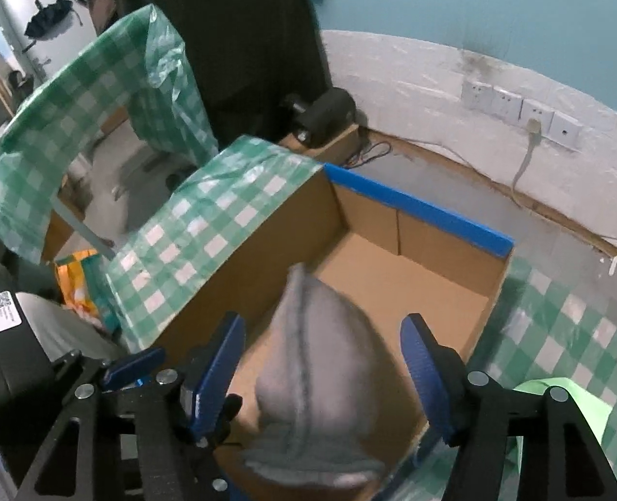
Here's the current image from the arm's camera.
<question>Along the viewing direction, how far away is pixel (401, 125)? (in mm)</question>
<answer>919 millimetres</answer>
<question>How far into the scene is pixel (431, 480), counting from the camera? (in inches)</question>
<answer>8 inches</answer>
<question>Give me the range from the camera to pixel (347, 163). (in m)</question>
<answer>1.02 metres</answer>
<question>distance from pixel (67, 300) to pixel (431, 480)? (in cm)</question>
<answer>105 centimetres</answer>
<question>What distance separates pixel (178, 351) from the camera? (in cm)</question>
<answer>28 centimetres</answer>
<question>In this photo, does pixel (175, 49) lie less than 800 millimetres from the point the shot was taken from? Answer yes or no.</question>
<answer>Yes</answer>
